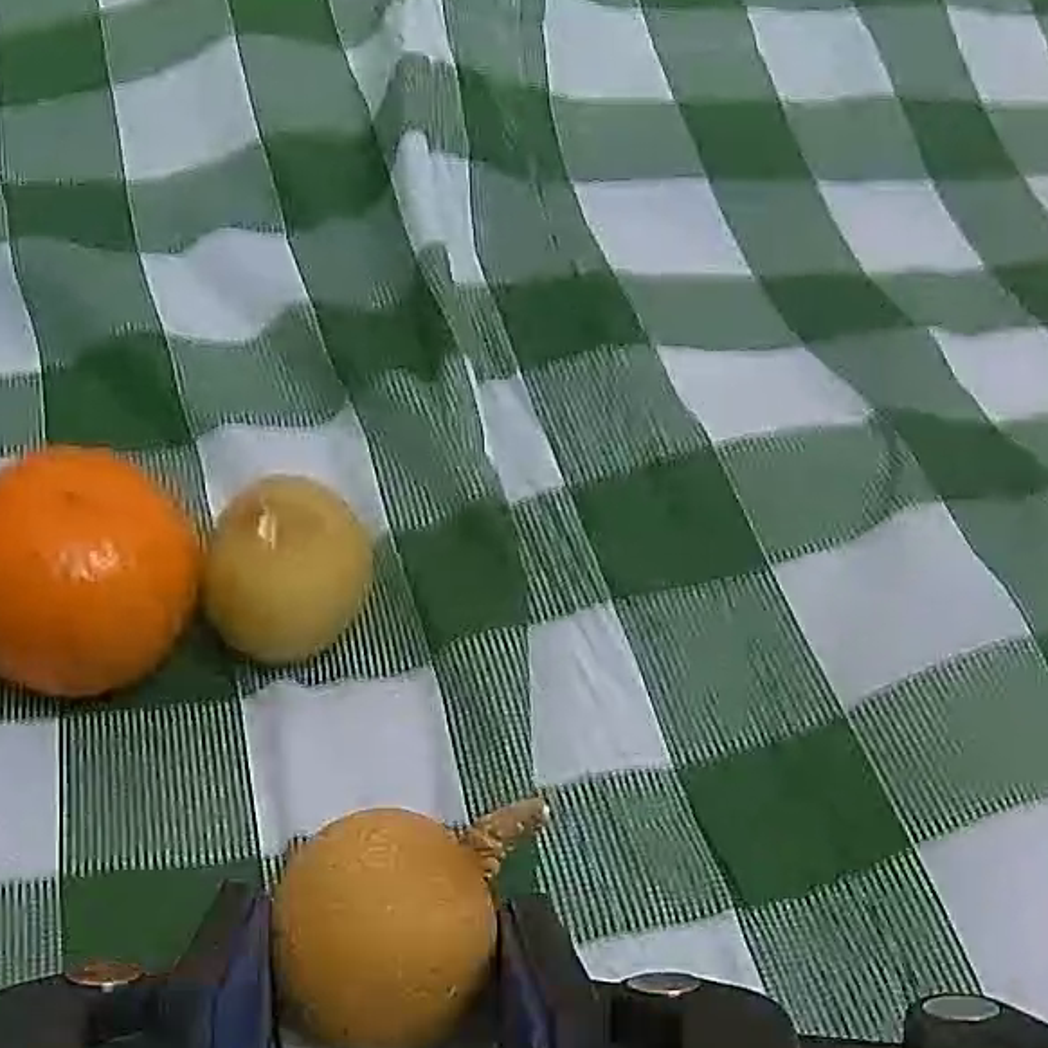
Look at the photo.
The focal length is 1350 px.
would the tan fruit located at (287, 582) be more than 5 cm across
Answer yes or no. no
